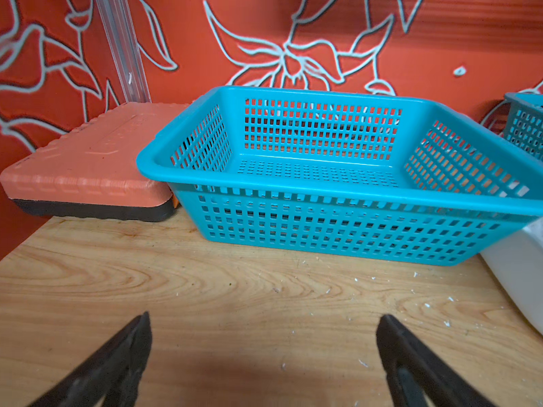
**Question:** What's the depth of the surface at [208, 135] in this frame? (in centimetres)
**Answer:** 29.2 centimetres

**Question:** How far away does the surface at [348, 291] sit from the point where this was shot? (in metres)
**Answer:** 0.223 metres

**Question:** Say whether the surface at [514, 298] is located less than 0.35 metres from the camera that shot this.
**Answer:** yes

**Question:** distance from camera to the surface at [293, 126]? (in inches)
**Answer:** 14.4 inches

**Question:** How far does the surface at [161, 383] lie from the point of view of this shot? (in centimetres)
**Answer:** 16.1 centimetres

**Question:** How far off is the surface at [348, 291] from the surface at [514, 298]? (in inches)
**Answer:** 5.7 inches

